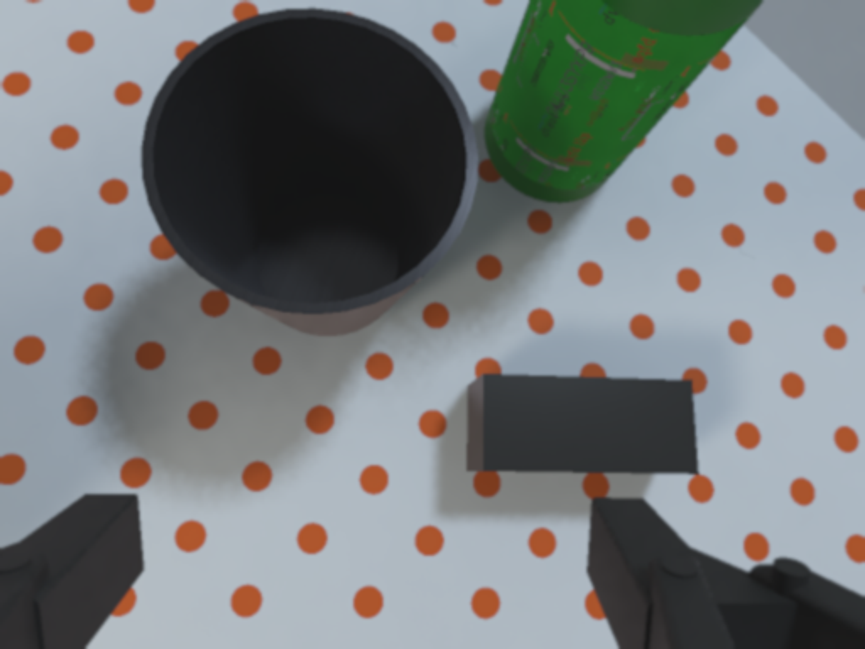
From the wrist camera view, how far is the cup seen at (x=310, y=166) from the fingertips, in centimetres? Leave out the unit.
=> 17.2
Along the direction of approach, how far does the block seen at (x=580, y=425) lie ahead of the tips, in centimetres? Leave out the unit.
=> 11.3
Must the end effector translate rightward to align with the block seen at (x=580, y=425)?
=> Yes.
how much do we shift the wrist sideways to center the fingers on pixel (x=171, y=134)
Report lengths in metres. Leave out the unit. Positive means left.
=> 0.060
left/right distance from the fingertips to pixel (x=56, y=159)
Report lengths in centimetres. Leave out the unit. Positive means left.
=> 14.0
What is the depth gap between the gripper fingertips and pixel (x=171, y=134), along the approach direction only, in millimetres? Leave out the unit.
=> 84
